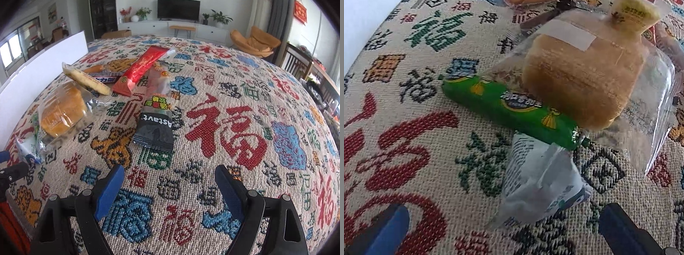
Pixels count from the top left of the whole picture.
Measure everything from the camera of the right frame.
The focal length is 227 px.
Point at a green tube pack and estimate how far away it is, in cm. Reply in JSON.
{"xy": [511, 107], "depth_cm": 13.1}
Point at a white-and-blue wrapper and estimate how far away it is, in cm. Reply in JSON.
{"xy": [539, 184], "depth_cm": 9.3}
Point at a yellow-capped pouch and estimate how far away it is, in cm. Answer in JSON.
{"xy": [634, 13], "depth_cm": 12.0}
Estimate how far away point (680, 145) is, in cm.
14.5
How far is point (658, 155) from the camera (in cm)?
14.2
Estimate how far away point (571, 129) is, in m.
0.127
